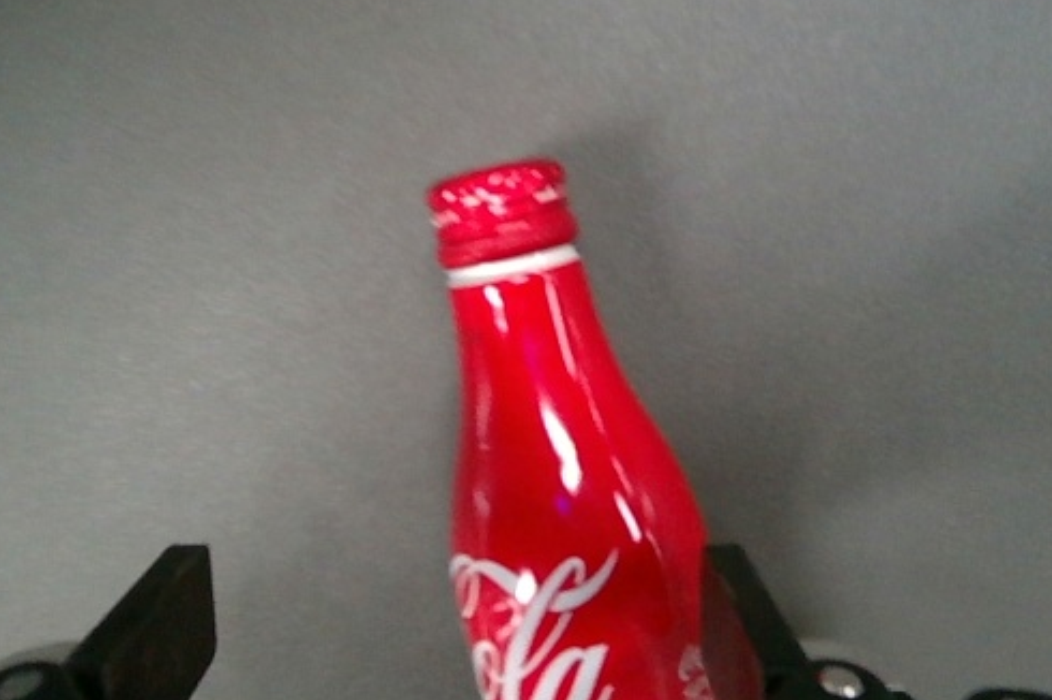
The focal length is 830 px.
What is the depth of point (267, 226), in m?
0.19
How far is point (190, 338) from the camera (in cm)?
19.6
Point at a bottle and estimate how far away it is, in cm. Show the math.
Position in the image: (578, 527)
Edge pixels: (454, 516), (666, 446)
Size in pixels = sqrt((666 - 454)^2 + (516 - 446)^2) = 223 px
Real size: about 4.2 cm
Depth = focal length * real size / size in pixels = 830 * 4.2 / 223 = 15.6 cm
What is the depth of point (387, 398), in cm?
19.0
